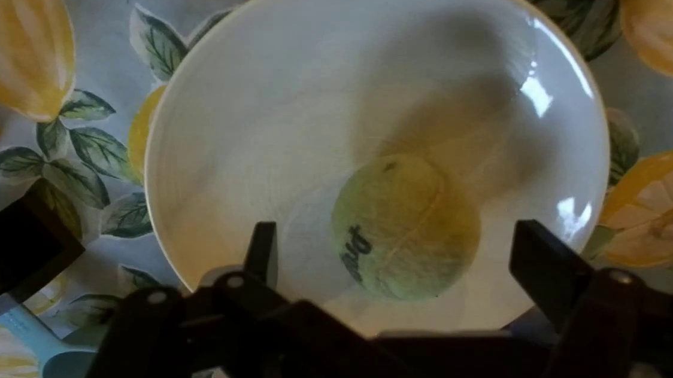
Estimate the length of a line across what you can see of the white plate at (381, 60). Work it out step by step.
Real size: about 20.1 cm
Edges: (168, 89), (601, 202)
Apparent size = sqrt((601 - 168)^2 + (202 - 89)^2) = 448 px
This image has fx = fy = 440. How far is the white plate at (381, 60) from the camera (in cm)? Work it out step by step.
Depth = focal length * real size / apparent size = 440 * 20.1 / 448 = 19.7 cm
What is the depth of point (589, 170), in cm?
19.9
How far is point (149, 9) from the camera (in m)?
0.20
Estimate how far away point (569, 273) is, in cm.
12.6
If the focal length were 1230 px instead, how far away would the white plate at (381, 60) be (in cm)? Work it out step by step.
Depth = focal length * real size / apparent size = 1230 * 20.1 / 448 = 55.2 cm
